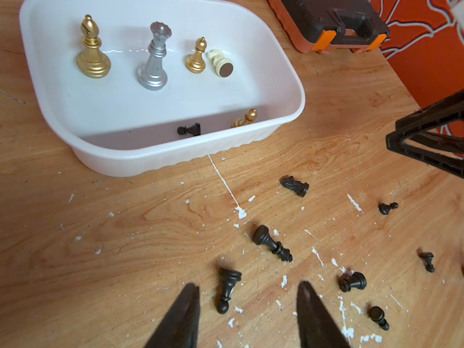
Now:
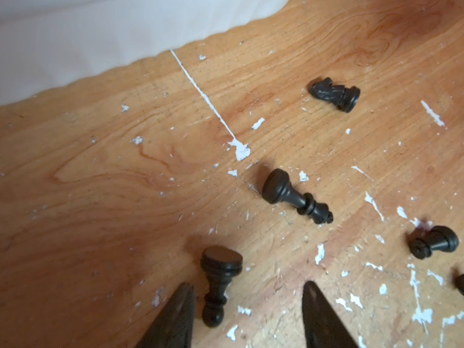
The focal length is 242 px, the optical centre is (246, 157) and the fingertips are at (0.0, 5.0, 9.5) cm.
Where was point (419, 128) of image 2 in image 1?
[346, 211]
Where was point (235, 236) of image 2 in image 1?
[235, 263]
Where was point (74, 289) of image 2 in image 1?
[148, 281]
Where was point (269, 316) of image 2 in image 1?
[253, 316]
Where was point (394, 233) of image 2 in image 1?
[329, 275]
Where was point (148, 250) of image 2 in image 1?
[188, 264]
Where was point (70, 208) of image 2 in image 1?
[150, 235]
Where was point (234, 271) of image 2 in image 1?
[238, 278]
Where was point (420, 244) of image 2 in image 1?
[344, 282]
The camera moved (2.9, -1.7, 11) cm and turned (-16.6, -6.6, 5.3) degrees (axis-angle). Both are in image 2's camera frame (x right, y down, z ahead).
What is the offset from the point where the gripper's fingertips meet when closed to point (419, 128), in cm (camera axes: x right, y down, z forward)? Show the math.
In image 1: (346, 211)
Lens distortion: small
Corrected for the turn = (346, 211) rotated by (16.6, 6.6, -5.3) degrees = (380, 130)
Parallax in x = 380 − 419 = -39 px
Pixels from centre = 380 − 246 = 134 px
Depth = (focal length × move right − pixels from centre × move ahead) / parallax = (242 × 2.9 − 134 × 11) / (-39) = (701.8 − 1474) / (-39) = -772.2 / (-39) = 19.8 cm
Right of the camera ≈ 14.2 cm
Down from the camera ≈ -2.2 cm
From the fingertips = (right, down, depth) − fingertips = (14.2, -2.2, 19.8) − (0.0, 5.0, 9.5) = (14.2, -7.2, 10.3) cm
Is that point where the fingertips would close? no
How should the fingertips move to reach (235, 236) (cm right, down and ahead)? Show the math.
In image 1: (235, 263)
Lens distortion: small, but non-square pixels can throw off triangulation
Estimated depth ≈ 13.3 cm
Right of the camera ≈ -0.6 cm
Down from the camera ≈ 4.1 cm
From the fingertips = (right, down, depth) − fingertips = (-0.6, 4.1, 13.3) − (0.0, 5.0, 9.5) = (-0.6, -0.9, 3.8) cm
Is that point where the fingertips would close? no
